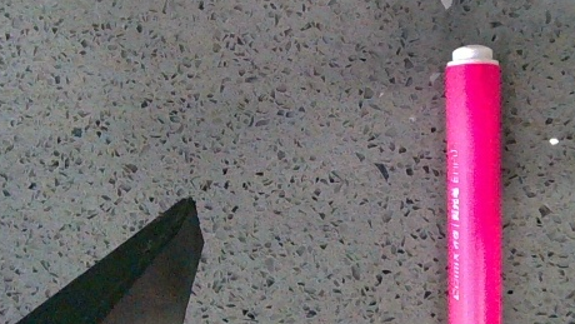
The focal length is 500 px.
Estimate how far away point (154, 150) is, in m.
0.169
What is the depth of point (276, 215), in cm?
16.1
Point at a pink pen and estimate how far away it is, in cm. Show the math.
Pixel: (471, 71)
Edge pixels: (448, 221), (500, 221)
Span in pixels = 500 - 448 = 52 px
Actual span ~ 1.5 cm
Distance = focal length * actual span / span in pixels = 500 * 1.5 / 52 = 14.4 cm
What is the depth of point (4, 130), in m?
0.179
